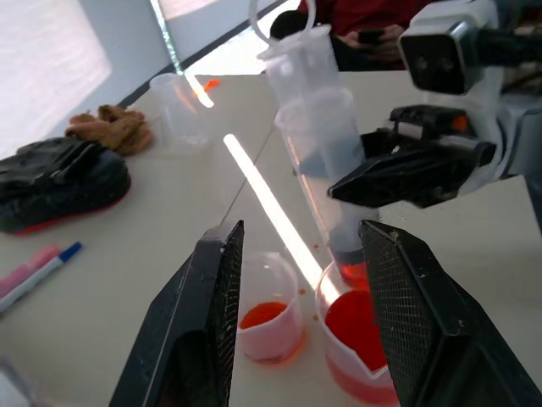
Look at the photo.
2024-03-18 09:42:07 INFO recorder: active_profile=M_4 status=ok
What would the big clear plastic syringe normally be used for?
It is normally used for drawing up and dispensing liquids.
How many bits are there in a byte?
Eight bits
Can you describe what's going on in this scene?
A robot gripper is holding a large clear syringe with its tip in a cup of coloured liquid on a pale table. Another cup with some of the liquid stands beside it, and markers, a dark case-like object and a crumpled brown cloth lie off to the left. Someone in a red top is partly visible in the background.
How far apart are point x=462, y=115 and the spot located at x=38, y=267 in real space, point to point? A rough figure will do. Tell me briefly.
roughly 20 in
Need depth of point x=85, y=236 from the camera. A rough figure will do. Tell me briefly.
It's roughly 21 in from the lens.
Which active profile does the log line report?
The log line reports the active profile as M_4.
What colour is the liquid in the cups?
The liquid is a reddish-orange colour.
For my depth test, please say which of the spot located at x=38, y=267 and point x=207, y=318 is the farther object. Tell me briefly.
That would be the spot located at x=38, y=267.
